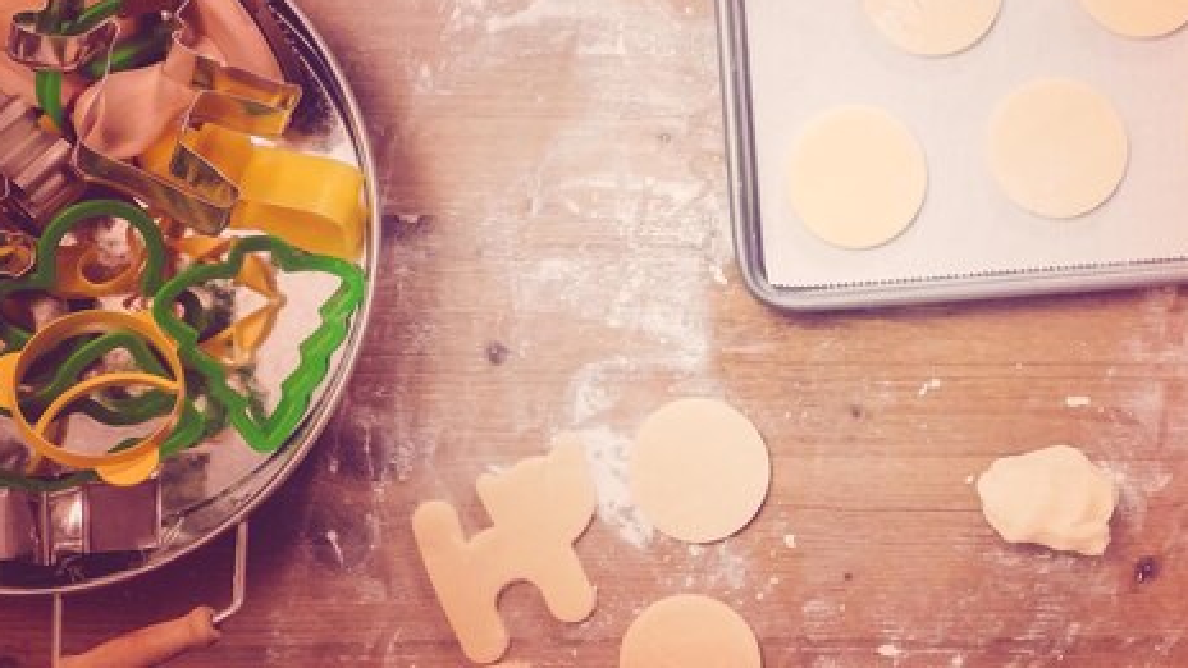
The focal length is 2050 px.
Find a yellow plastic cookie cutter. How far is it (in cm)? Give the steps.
Location: (288, 190)
Edges: (154, 149), (362, 231)
Apparent size = √((362 - 154)² + (231 - 149)²) = 224 px
Real size ≈ 9.0 cm
Distance = focal length × real size / apparent size = 2050 × 9.0 / 224 = 82.4 cm
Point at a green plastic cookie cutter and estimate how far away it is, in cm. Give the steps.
Location: (305, 354)
Edges: (236, 431), (293, 246)
Apparent size = √((293 - 236)² + (431 - 246)²) = 194 px
Real size ≈ 7.8 cm
Distance = focal length × real size / apparent size = 2050 × 7.8 / 194 = 82.4 cm
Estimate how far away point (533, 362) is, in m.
0.873
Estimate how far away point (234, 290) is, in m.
0.845
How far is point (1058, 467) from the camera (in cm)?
85.8
